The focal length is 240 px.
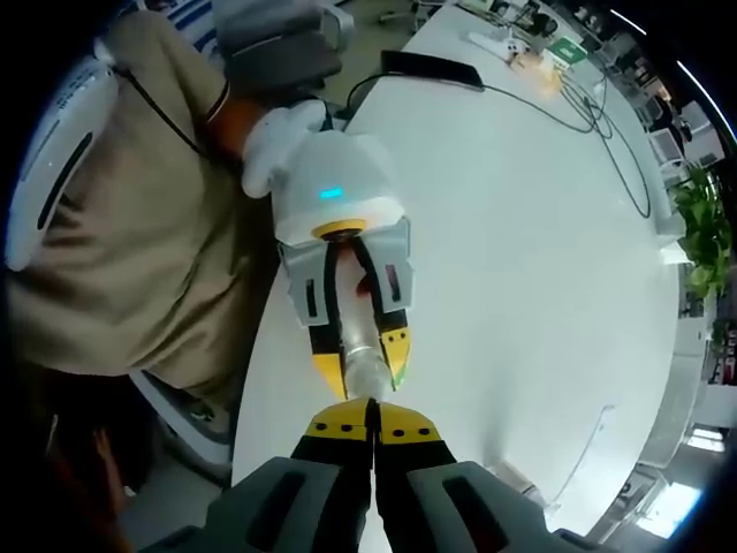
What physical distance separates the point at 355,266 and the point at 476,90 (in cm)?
34.4

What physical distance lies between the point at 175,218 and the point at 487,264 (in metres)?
0.331

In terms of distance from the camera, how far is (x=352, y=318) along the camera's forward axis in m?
0.221

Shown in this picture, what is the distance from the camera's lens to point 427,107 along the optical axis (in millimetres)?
256

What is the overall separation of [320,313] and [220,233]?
0.530ft

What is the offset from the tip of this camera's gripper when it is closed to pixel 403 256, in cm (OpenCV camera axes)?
(0.7, -7.5, 4.2)

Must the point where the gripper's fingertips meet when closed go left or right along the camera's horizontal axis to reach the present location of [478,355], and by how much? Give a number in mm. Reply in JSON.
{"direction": "right", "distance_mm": 94}

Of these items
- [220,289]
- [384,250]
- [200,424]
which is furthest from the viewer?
[200,424]

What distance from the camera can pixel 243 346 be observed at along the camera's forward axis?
0.247 m

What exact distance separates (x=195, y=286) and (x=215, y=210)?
0.286ft

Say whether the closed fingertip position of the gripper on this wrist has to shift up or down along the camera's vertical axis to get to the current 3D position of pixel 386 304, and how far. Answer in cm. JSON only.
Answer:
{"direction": "up", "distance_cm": 4.1}

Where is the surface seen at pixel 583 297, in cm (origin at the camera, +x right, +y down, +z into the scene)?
(29.6, 1.9, 26.1)

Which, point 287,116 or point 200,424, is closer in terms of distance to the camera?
point 287,116

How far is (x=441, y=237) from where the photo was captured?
0.785 feet

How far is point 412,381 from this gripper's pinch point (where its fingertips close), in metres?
0.106

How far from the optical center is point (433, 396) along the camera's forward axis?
0.225m

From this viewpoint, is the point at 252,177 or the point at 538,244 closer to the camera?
the point at 252,177

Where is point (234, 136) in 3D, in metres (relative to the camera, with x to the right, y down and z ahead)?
(-0.184, -0.190, 0.232)

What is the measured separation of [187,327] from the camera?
0.203m

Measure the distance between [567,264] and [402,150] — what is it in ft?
0.859

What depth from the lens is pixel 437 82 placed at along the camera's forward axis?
0.265 m

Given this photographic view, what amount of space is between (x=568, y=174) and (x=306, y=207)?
0.418 m

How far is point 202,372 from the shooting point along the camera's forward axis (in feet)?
0.751

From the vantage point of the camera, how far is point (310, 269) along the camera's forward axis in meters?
0.168

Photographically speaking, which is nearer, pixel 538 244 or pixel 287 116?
pixel 287 116

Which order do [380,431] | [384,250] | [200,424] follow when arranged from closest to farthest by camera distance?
[380,431], [384,250], [200,424]

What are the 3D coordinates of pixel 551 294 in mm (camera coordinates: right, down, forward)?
(217, 12, 252)
